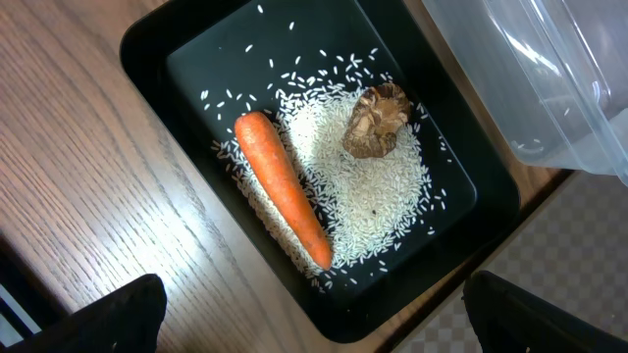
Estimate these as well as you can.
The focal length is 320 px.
position of the carrot wrt camera, x right, y down, z forward, units cm? (-4.3, -3.1, 22.6)
